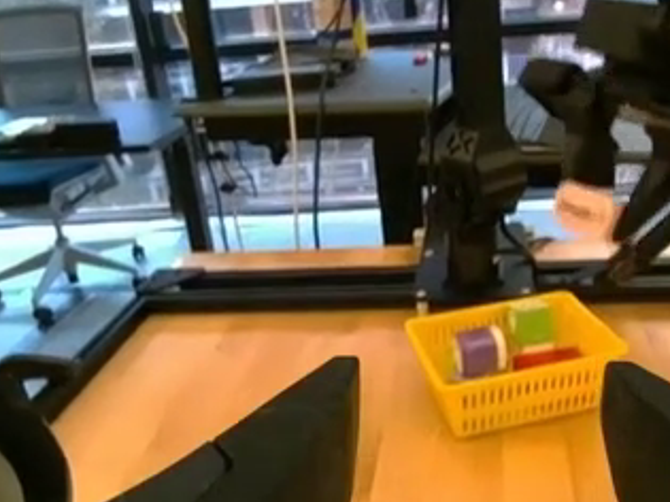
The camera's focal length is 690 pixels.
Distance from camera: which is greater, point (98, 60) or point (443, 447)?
Point (98, 60)

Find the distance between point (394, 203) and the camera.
111.9cm

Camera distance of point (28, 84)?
310.0cm

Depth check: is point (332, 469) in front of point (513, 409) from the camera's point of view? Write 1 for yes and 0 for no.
1

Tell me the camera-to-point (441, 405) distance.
53.7cm

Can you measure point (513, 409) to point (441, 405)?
5.8cm

